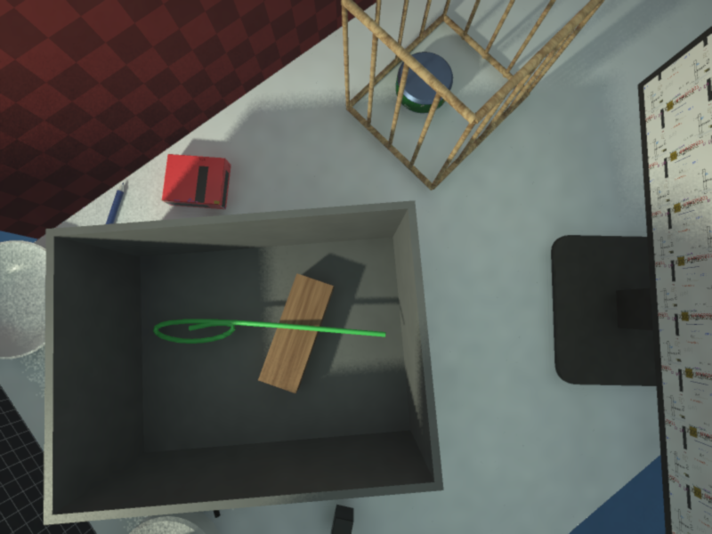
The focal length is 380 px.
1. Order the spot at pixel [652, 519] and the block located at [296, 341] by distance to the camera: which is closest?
The block located at [296, 341].
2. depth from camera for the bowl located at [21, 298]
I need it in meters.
About 0.571 m.
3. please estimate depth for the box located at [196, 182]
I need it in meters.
About 0.565 m.
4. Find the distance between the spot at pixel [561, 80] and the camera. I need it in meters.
About 0.615 m.
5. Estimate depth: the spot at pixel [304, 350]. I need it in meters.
About 0.530 m.
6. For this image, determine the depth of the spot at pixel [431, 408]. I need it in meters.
About 0.395 m.
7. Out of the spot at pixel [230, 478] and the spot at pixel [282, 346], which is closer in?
The spot at pixel [230, 478].
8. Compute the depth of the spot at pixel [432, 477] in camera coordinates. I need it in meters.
About 0.398 m.
